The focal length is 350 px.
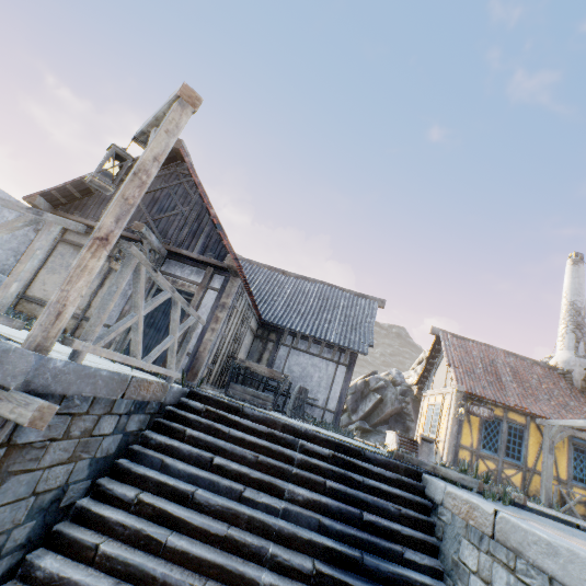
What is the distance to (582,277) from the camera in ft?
56.3

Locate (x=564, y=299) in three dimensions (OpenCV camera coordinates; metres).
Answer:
(13.69, 0.30, 17.19)

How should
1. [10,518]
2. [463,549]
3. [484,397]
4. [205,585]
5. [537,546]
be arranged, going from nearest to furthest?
1. [537,546]
2. [10,518]
3. [205,585]
4. [463,549]
5. [484,397]

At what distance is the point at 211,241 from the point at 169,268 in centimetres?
137

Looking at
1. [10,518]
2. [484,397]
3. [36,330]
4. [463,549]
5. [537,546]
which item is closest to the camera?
[36,330]

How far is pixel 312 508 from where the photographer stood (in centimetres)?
513

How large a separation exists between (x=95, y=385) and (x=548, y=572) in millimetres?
4353

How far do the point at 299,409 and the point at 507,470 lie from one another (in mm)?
7955

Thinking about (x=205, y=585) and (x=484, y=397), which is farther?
(x=484, y=397)

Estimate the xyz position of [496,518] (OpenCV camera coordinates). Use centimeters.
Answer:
(215, 236, 377)

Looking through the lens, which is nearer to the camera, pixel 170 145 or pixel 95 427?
pixel 170 145

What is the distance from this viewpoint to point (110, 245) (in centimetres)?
323

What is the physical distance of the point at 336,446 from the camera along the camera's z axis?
6282mm

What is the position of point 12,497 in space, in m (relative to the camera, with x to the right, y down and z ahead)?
(-2.43, 1.76, 3.27)

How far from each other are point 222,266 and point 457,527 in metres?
7.16

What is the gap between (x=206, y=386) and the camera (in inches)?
381

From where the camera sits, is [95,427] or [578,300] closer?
[95,427]

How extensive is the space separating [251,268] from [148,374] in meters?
10.2

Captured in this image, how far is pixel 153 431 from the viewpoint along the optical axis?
573 cm

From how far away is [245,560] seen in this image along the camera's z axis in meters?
4.31

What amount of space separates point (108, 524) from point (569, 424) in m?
14.2

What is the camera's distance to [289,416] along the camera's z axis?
37.1 feet

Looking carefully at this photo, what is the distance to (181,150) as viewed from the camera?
9.76m
